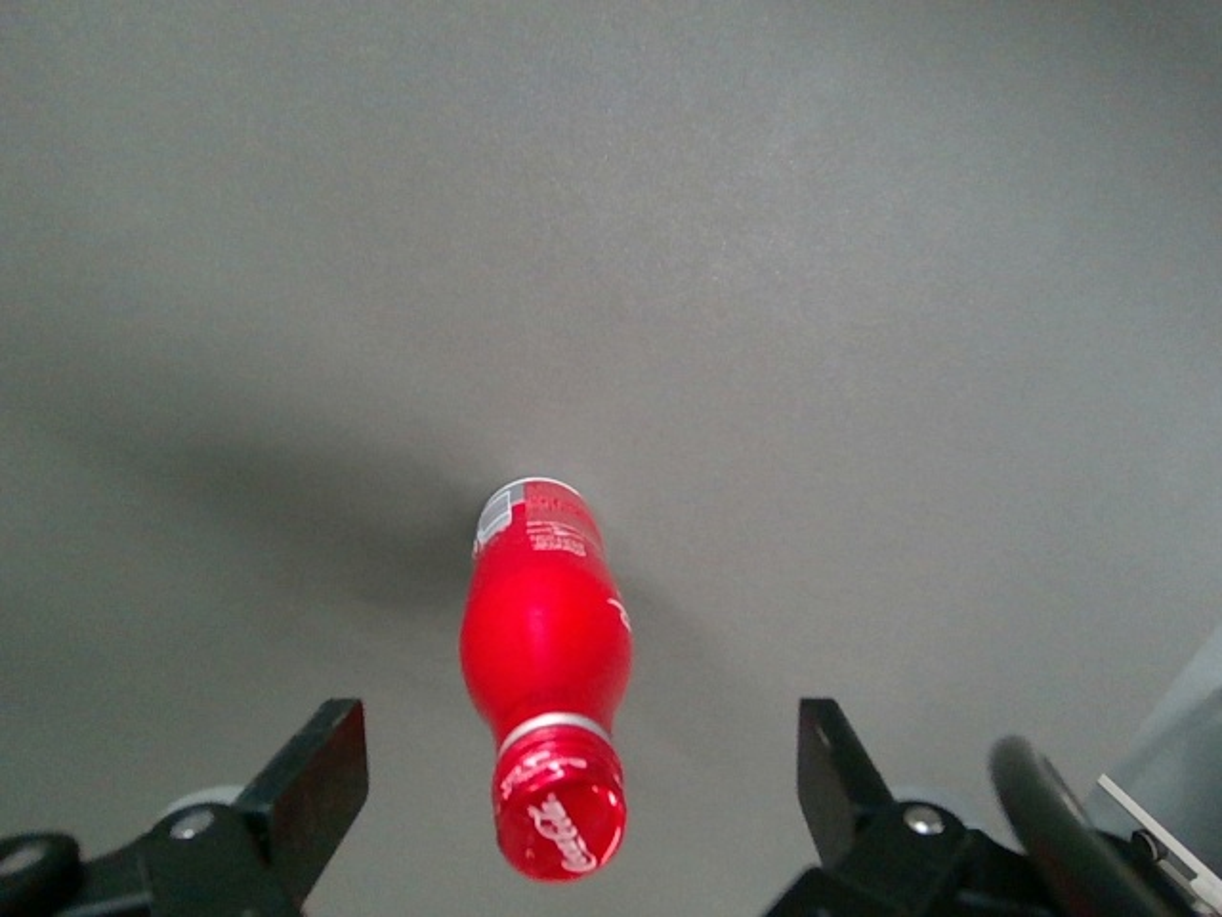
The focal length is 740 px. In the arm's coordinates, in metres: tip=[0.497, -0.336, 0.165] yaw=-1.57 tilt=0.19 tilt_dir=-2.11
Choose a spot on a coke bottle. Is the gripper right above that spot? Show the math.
Coke bottle: pixel (545, 673)
Spot straight below the gripper: (573, 712)
Gap right in the image ≈ -0.005 m
Gap up in the image ≈ -0.002 m
Image right, in the arm's axes = (cos(yaw), sin(yaw)) = (cos(-1.57), sin(-1.57)) = (0.001, -1.000)
Image up, in the arm's axes = (-sin(yaw), cos(yaw)) = (1.000, 0.001)
Move = gap right · image right + gap up · image up = -0.005 · (0.001, -1.000) + (-0.002) · (1.000, 0.001) = (-0.002, 0.005) m
Target = tip + move = (0.497, -0.336) + (-0.002, 0.005) = (0.495, -0.331) m
Distance to move = √((-0.002)² + 0.005²) = 0.005 m
Lined up (within 0.02 m)? 0.005 < 0.02, so yes
